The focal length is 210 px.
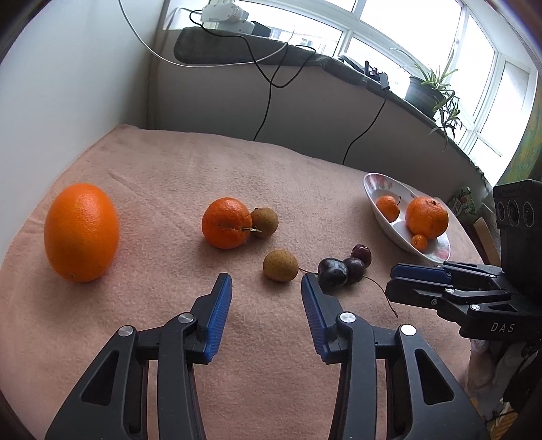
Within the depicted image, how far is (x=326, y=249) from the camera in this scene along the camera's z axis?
19.8 cm

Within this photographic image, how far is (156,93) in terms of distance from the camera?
0.345m

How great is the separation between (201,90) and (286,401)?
495 millimetres

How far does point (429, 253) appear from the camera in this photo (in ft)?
0.738

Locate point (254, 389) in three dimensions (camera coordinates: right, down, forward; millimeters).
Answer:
(-7, 98, 96)

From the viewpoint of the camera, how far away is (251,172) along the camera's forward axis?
253 millimetres

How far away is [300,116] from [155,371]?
486 mm

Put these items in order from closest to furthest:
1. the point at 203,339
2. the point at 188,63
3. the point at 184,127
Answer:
the point at 203,339, the point at 188,63, the point at 184,127

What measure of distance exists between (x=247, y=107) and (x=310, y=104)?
137 millimetres

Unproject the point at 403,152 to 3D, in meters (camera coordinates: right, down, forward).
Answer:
(0.410, -0.221, 0.502)

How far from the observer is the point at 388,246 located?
22.9 centimetres

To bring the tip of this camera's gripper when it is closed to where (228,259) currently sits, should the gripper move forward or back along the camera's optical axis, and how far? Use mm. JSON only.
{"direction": "forward", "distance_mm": 30}

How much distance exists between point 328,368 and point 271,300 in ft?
0.215

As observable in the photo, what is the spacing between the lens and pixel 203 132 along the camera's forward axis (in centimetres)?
42.5

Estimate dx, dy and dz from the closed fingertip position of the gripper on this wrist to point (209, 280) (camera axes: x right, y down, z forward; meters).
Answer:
(-0.041, 0.005, 0.012)

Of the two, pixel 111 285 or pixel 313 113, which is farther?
pixel 313 113

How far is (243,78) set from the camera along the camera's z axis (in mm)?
346

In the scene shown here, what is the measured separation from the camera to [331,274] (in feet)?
0.505

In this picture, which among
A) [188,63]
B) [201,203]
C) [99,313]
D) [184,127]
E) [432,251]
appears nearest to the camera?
[99,313]

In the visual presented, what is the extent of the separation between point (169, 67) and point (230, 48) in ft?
0.443

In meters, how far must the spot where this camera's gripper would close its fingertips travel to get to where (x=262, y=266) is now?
0.027

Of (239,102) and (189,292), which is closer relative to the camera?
(189,292)

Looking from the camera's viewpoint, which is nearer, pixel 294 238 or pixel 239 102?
pixel 294 238

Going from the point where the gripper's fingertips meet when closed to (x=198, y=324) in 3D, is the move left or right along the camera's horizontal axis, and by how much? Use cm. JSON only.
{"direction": "left", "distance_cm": 2.7}

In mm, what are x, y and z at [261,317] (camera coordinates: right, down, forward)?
(-4, 63, 132)

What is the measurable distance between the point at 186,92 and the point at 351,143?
0.411 m

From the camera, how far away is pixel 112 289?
0.111 meters
